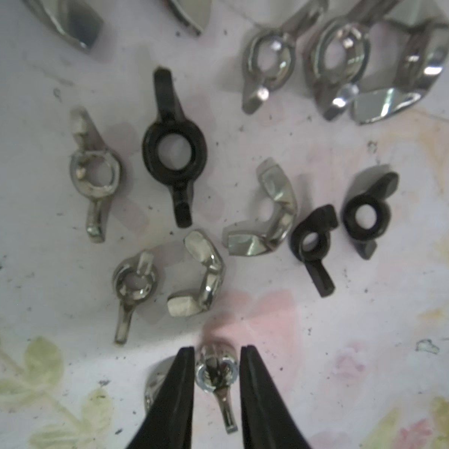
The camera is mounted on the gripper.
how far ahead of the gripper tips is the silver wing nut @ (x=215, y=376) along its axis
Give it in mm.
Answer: 6
